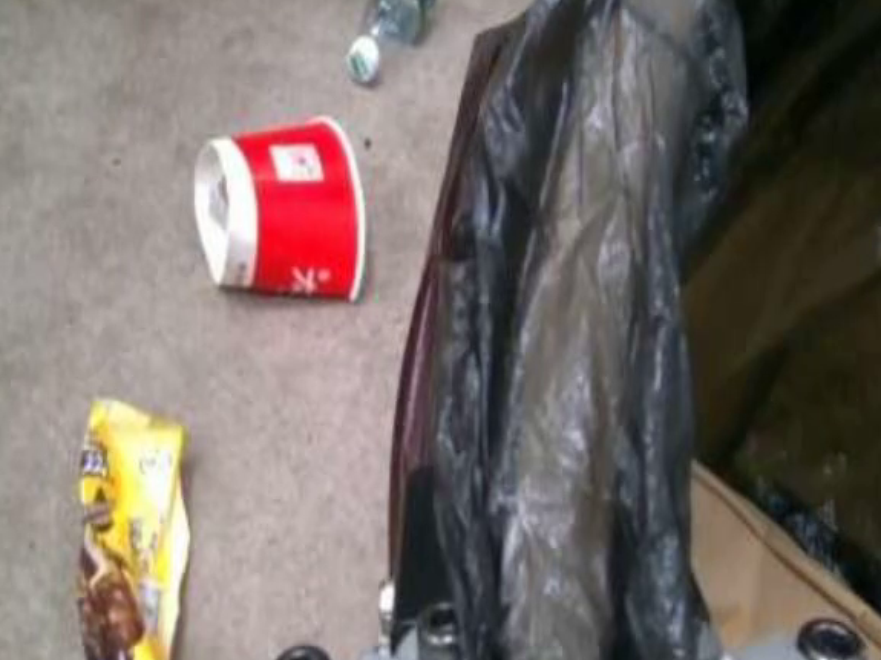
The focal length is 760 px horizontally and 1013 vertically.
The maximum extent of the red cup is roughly 0.140 m.
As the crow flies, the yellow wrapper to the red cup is 0.243 m.
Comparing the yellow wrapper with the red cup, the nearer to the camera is the yellow wrapper.
